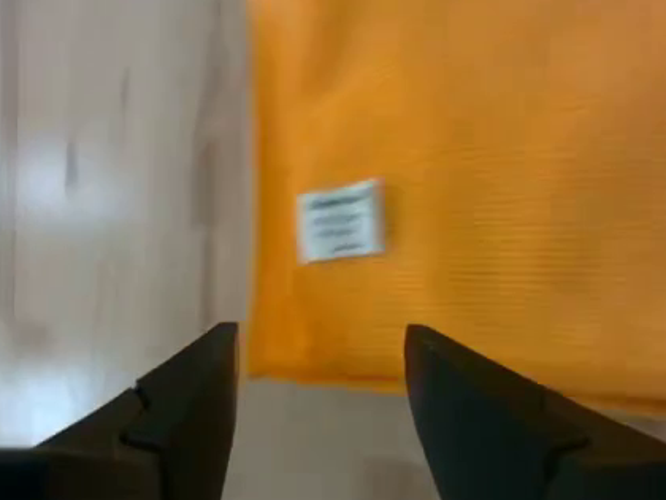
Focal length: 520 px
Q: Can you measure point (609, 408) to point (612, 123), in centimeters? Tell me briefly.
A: The real-world distance between point (609, 408) and point (612, 123) is approximately 6.6 centimeters.
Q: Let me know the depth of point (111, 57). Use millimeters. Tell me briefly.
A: The z-distance from the camera to point (111, 57) is 190 millimeters.
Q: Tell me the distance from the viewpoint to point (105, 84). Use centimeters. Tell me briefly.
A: The z-distance from the camera to point (105, 84) is 19.2 centimeters.
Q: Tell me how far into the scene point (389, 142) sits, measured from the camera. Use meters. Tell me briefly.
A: The z-distance from the camera to point (389, 142) is 0.145 meters.
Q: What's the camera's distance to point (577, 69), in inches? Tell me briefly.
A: Point (577, 69) appears at a camera distance of 5.0 inches.
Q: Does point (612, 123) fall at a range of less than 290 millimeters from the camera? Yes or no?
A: yes
